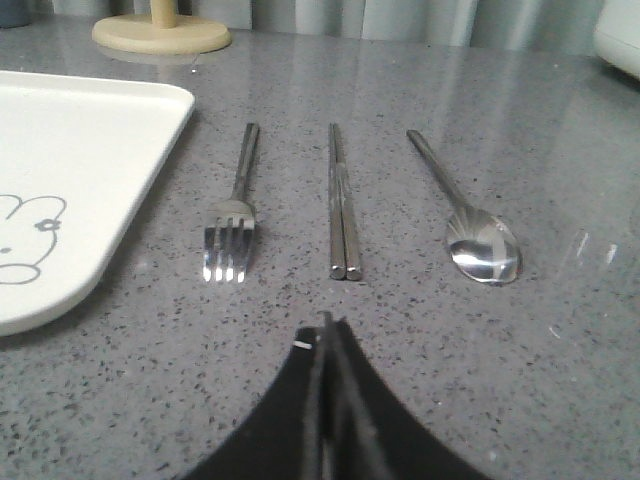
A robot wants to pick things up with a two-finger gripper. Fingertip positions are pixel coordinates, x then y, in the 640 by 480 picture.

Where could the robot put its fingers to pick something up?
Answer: [[183, 232], [277, 236]]

